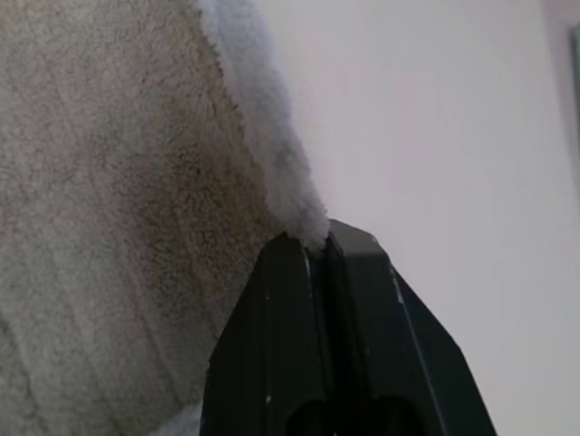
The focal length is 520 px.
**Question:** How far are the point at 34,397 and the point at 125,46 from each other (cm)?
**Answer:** ~6.2 centimeters

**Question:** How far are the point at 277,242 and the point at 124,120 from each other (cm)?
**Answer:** ~3.8 centimeters

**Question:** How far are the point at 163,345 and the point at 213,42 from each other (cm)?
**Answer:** ~5.7 centimeters

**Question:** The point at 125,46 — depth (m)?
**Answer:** ~0.092 meters

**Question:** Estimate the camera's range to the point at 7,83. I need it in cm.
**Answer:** ~8.2 centimeters

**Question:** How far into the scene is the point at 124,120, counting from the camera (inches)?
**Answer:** ~3.6 inches

